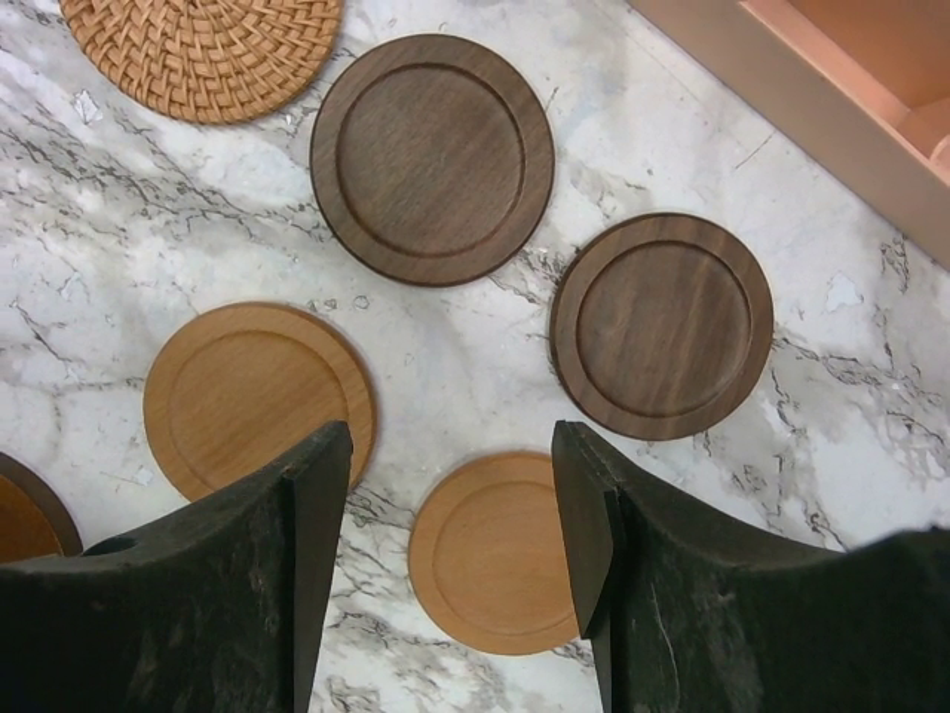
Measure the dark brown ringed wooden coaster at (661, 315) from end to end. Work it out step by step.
Physical size ≈ 8.8 cm
Edge pixels: (662, 214), (662, 438)
Size in pixels = 438 - 214 = 224 px
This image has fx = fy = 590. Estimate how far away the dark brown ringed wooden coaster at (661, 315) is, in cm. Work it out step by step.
Depth = focal length * physical size / size in pixels = 590 * 8.8 / 224 = 23.2 cm
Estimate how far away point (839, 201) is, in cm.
23.0
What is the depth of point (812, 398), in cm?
24.3
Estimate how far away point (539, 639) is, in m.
0.251
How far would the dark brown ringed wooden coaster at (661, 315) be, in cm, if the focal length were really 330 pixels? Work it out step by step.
Depth = focal length * physical size / size in pixels = 330 * 8.8 / 224 = 13.0 cm
